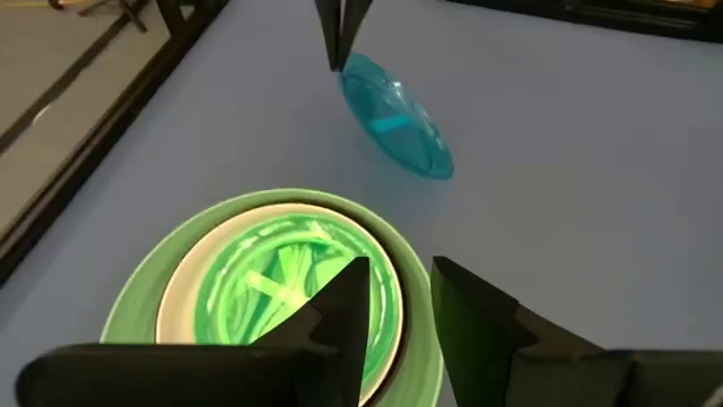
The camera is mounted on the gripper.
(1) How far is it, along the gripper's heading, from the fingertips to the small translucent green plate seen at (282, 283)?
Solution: 175 mm
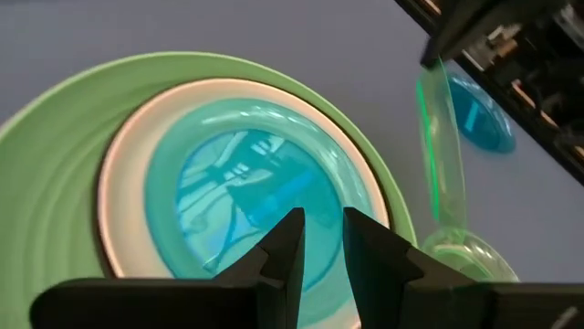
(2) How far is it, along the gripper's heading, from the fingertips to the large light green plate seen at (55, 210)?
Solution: 39 mm
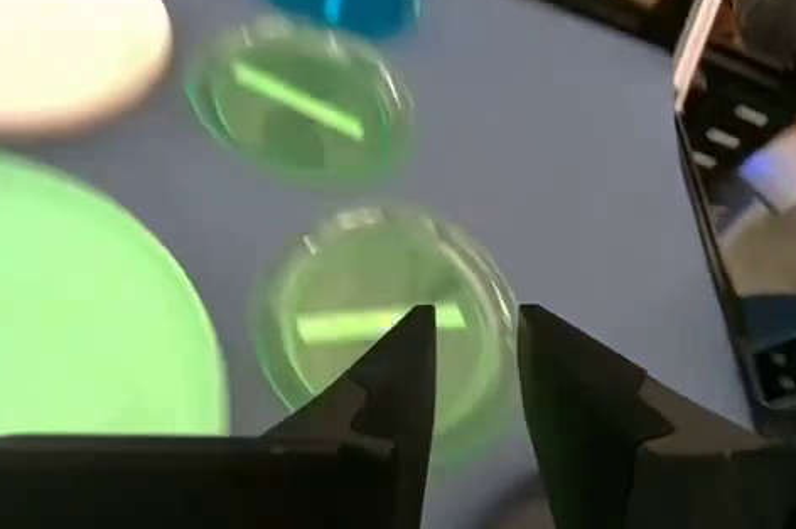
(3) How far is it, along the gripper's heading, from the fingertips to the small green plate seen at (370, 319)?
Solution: 176 mm
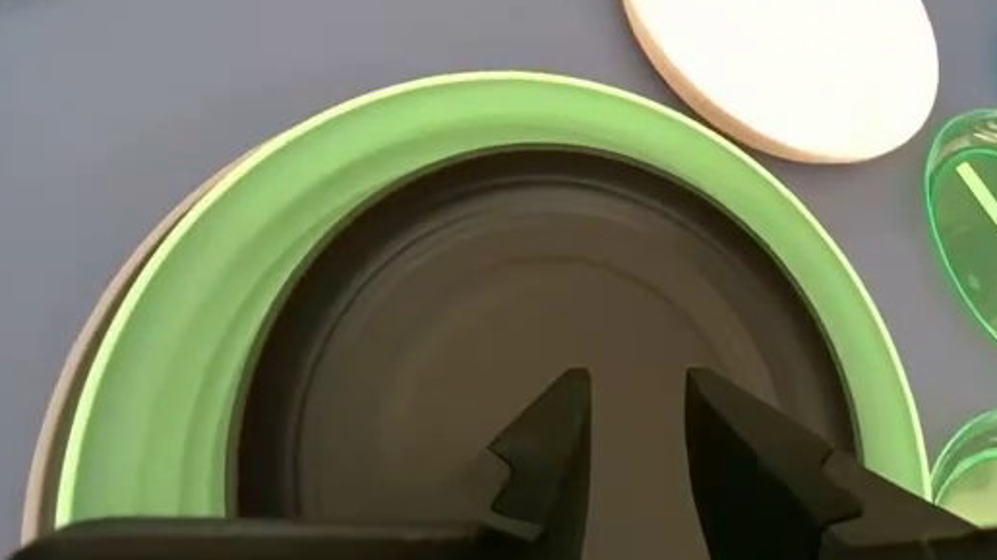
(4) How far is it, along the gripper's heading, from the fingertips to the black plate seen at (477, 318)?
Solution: 101 mm
